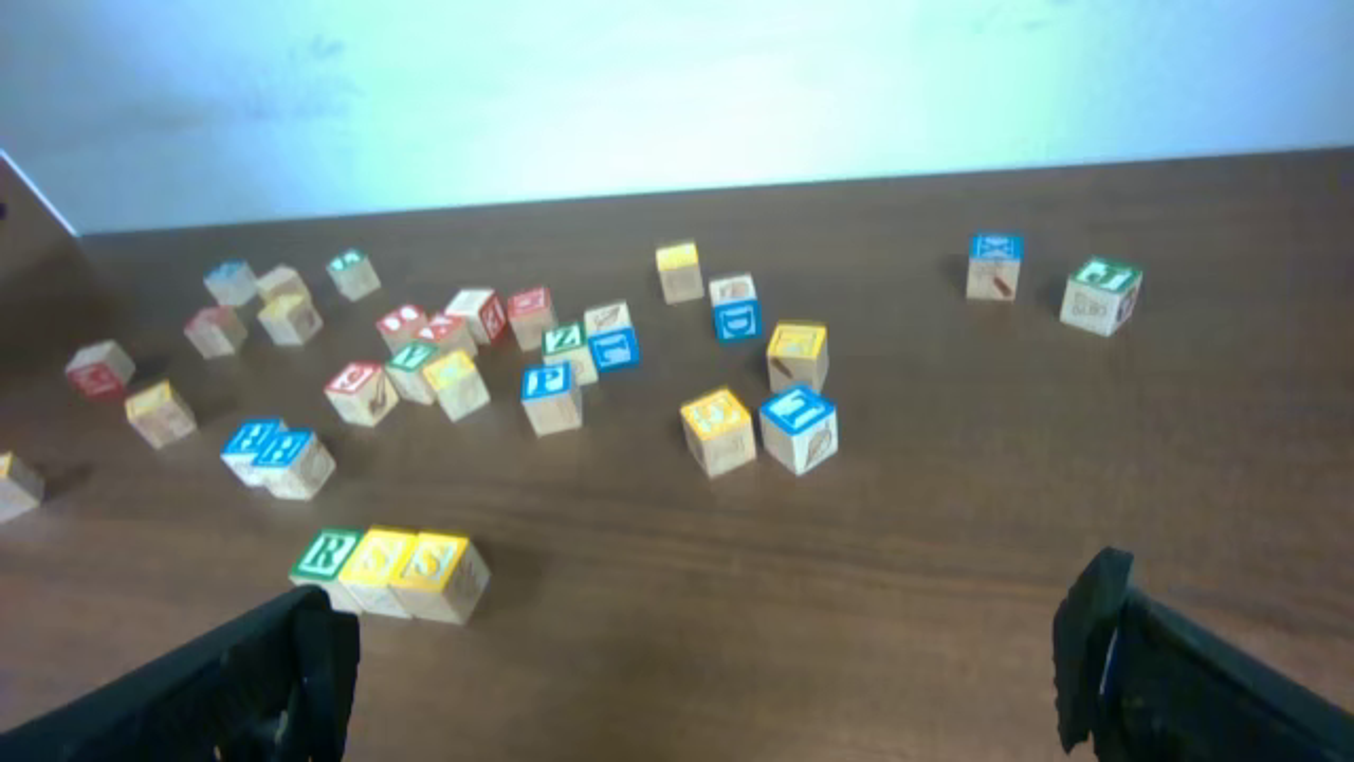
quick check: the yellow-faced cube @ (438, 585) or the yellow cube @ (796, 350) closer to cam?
the yellow-faced cube
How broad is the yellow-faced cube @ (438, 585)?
0.039 metres
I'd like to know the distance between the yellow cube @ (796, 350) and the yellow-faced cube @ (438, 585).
0.232 metres
